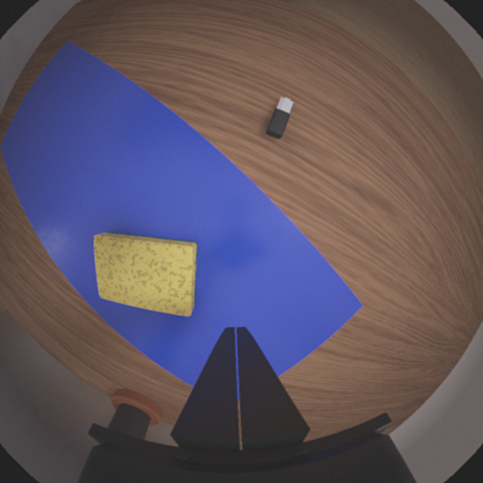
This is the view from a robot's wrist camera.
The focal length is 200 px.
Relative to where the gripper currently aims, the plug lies 3.8 centimeters right and 15.1 centimeters up.
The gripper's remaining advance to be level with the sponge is 4.7 centimeters.
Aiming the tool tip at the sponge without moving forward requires 7.2 centimeters left and 2.3 centimeters up.
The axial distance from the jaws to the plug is 6.0 centimeters.
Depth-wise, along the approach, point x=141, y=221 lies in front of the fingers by 7.2 centimeters.
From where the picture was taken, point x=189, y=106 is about 14.6 centimeters away.
